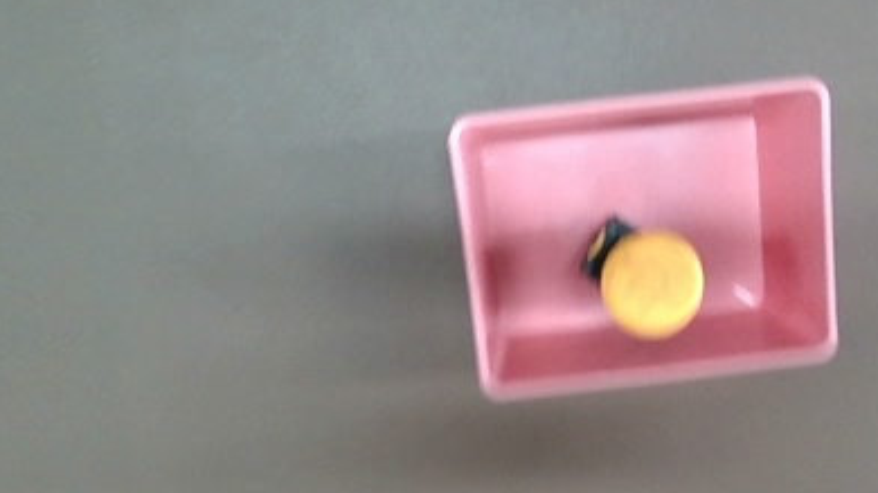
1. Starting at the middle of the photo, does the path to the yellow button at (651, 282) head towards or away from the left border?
away from
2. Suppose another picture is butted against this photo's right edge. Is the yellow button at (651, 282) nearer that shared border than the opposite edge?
yes
